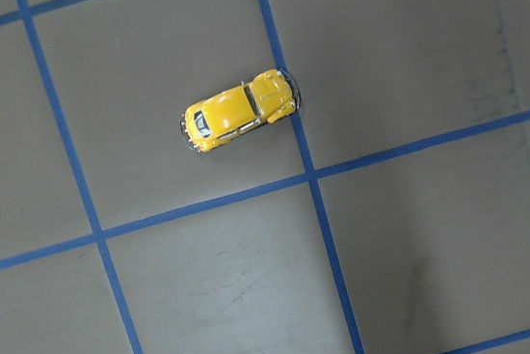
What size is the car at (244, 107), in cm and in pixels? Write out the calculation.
Actual size ≈ 12.5 cm
Opposite edges: (184, 135), (295, 85)
Apparent size = √((295 - 184)² + (135 - 85)²) = 122 px
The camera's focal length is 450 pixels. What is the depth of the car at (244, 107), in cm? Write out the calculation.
Depth = focal length · actual size / apparent size = 450 · 12.5 / 122 = 46.1 cm
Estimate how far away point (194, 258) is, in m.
0.495
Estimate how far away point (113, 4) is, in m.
0.461
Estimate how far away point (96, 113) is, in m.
0.474
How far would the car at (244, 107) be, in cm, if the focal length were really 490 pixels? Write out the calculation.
Depth = focal length · actual size / apparent size = 490 · 12.5 / 122 = 50.2 cm
